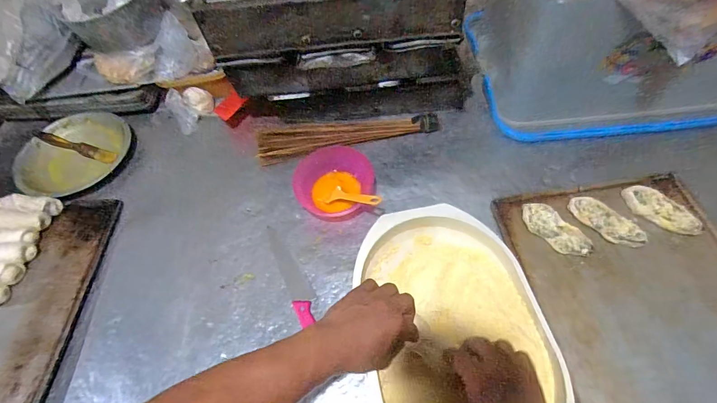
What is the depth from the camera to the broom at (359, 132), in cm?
70.9
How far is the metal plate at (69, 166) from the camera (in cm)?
73.5
